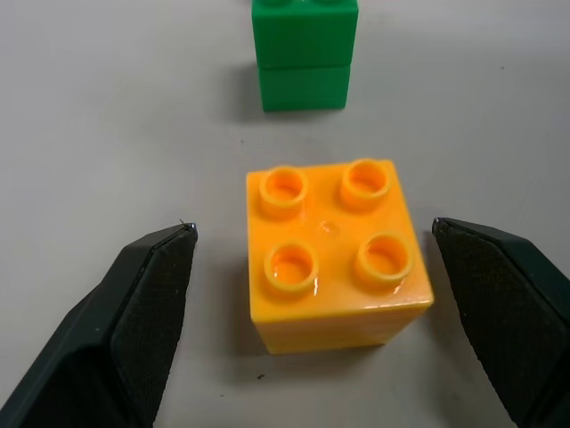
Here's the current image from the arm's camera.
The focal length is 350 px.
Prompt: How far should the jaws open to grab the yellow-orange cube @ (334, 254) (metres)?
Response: around 0.036 m

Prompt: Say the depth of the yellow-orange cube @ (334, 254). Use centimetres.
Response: around 7.5 cm

